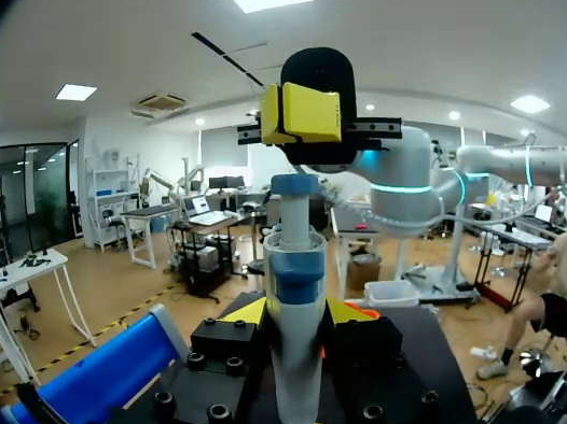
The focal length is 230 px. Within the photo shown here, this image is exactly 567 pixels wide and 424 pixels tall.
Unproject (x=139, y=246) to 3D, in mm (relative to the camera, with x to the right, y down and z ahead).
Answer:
(-2548, 607, 3437)

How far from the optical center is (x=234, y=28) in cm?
161.0

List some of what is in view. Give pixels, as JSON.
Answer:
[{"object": "pipette", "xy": [294, 269]}]

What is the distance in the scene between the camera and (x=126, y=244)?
3.565 m

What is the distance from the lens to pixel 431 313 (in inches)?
23.01

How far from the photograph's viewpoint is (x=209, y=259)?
2553 millimetres

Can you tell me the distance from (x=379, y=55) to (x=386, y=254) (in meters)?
2.726

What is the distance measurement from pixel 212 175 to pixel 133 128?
2587 millimetres

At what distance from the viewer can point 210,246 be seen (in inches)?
107.89

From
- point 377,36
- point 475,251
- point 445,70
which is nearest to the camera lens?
point 377,36

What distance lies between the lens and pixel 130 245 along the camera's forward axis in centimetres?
282.2

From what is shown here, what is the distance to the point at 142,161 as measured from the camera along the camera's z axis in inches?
173.84

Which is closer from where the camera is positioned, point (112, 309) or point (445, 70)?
point (112, 309)

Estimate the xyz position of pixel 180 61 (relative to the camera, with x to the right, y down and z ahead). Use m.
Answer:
(-1.257, -1.798, 2.105)

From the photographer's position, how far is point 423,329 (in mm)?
515

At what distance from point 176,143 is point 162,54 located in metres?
3.847

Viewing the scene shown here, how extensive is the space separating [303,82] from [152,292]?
8.597ft

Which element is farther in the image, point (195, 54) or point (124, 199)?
point (124, 199)
